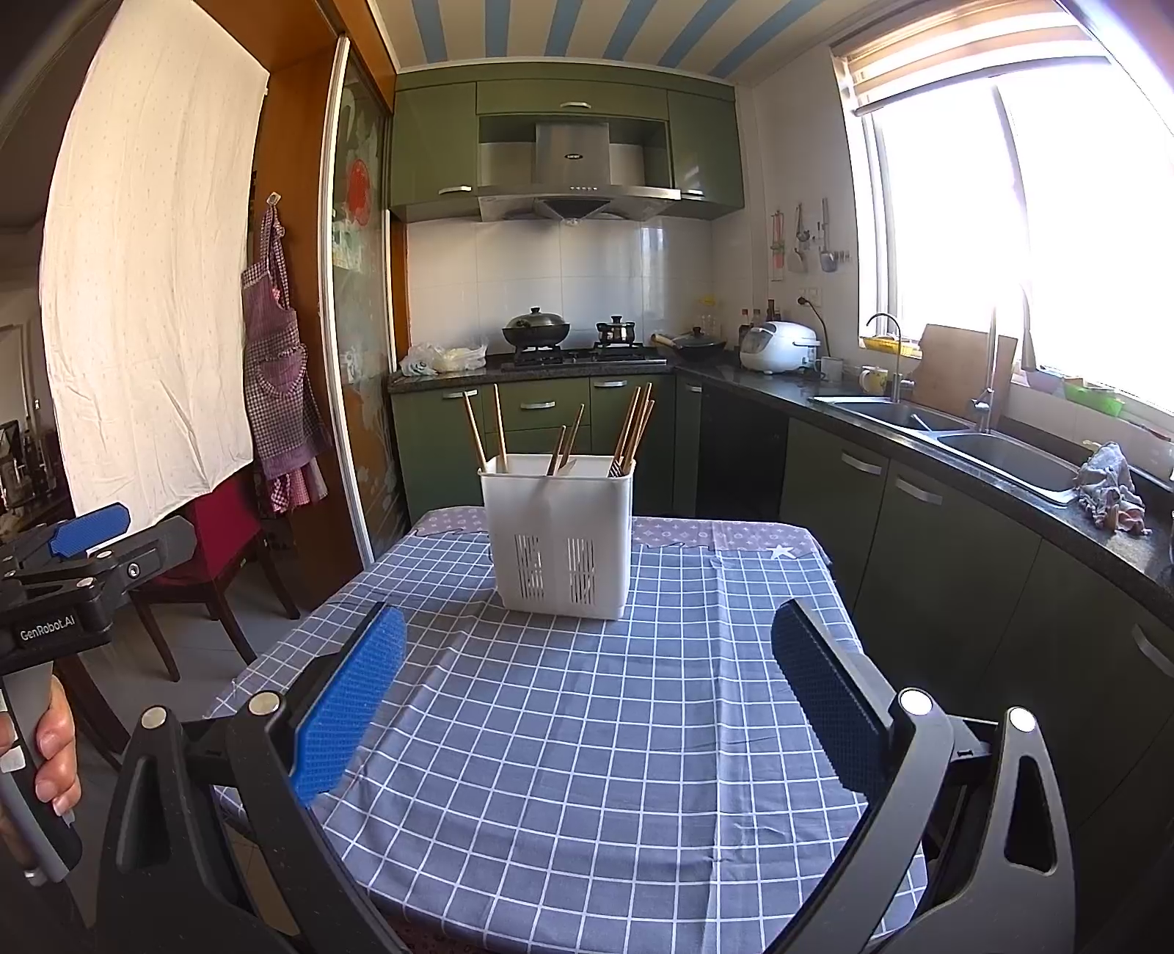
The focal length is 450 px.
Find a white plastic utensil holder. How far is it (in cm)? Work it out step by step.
Position in the image: (560, 536)
Edges: (489, 535), (631, 539)
Span in the image = sqrt((631 - 489)^2 + (539 - 535)^2) = 142 px
Actual span ≈ 14.0 cm
Depth = focal length * actual span / span in the image = 450 * 14.0 / 142 = 44.4 cm
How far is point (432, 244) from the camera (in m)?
2.064
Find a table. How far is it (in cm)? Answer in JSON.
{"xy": [588, 734], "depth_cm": 31.3}
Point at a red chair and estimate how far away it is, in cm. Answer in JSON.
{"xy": [221, 544], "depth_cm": 106.7}
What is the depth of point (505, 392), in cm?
188.9
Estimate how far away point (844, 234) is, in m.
1.383
